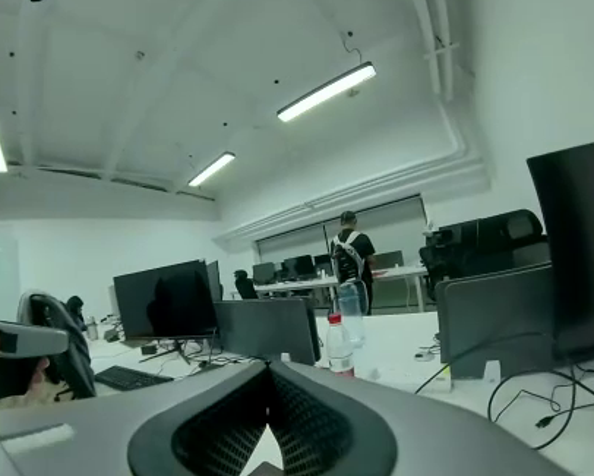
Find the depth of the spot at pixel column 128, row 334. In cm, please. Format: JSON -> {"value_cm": 91.6}
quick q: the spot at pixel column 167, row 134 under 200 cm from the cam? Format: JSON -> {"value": false}
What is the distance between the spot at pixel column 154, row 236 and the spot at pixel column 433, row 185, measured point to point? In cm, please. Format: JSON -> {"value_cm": 499.0}
